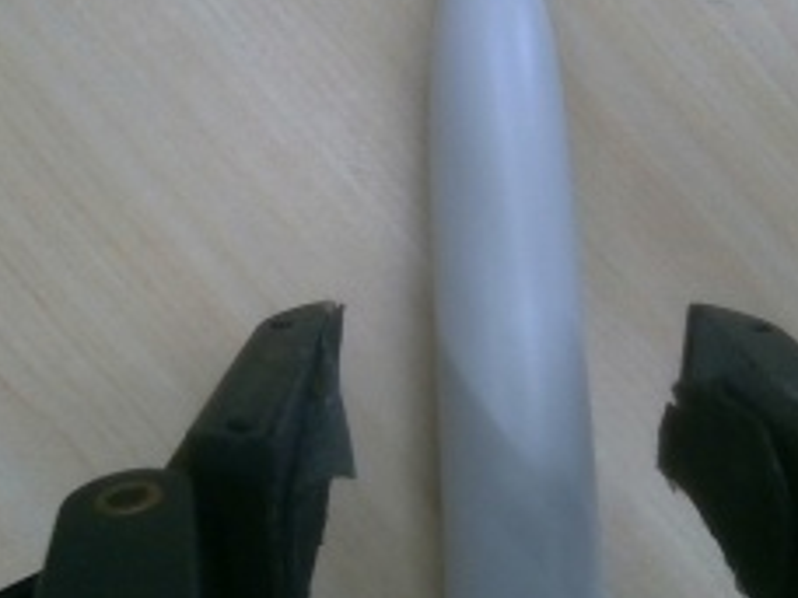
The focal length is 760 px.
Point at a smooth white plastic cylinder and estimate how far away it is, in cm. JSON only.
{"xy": [526, 596], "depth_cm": 11.3}
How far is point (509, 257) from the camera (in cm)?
12.7
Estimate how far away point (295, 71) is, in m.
0.146
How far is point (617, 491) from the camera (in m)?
0.142
